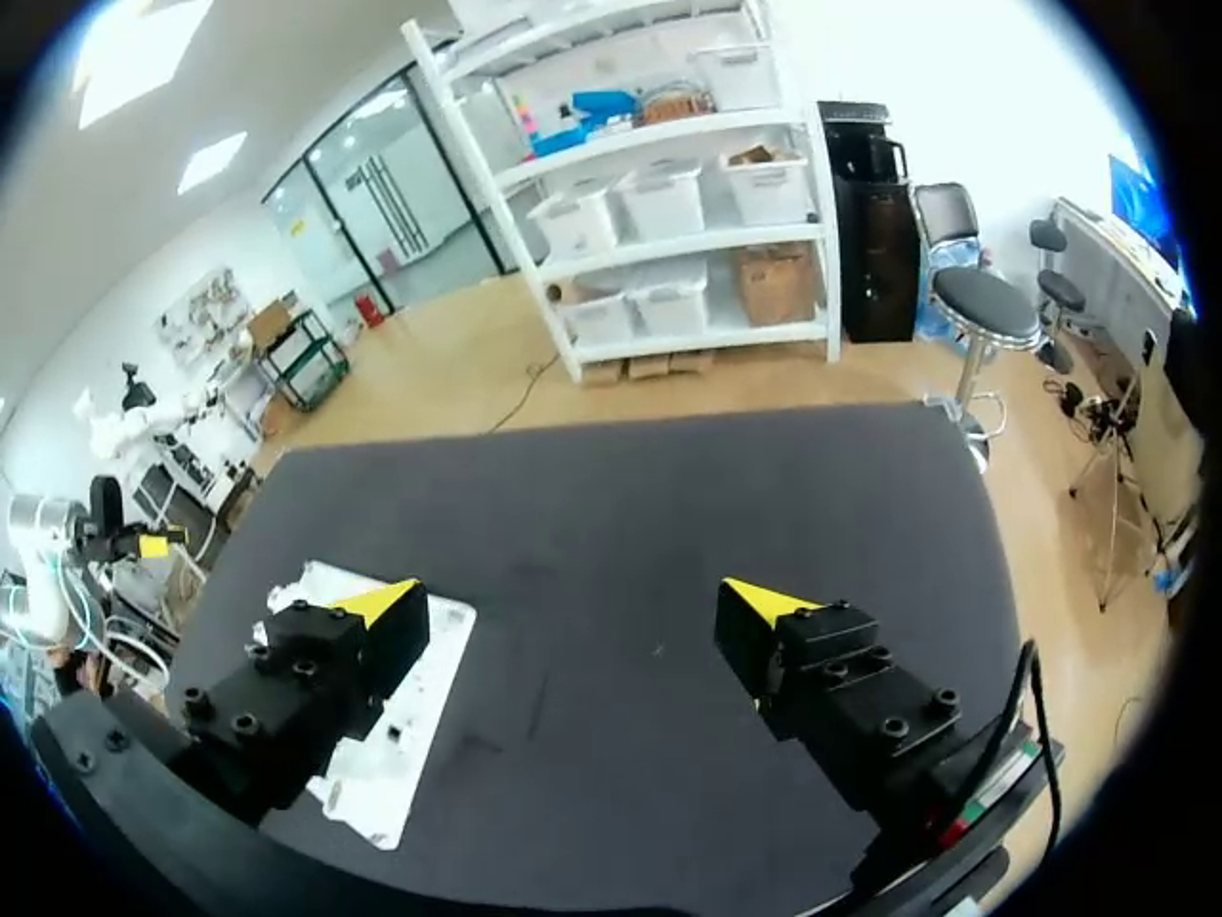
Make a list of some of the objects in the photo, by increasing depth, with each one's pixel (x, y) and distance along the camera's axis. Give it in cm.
- brown basket: [665, 107], 90.9 cm
- black cabinet: [877, 222], 92.1 cm
- white storage bin: [778, 191], 95.6 cm
- white metal shelf: [615, 142], 97.8 cm
- white storage bin: [661, 199], 109.4 cm
- white metal shelf: [722, 234], 112.0 cm
- white storage bin: [577, 220], 119.3 cm
- brown basket: [781, 283], 120.6 cm
- white storage bin: [669, 297], 133.6 cm
- white metal shelf: [730, 327], 140.4 cm
- white storage bin: [608, 319], 148.8 cm
- brown cardboard box: [275, 318], 257.7 cm

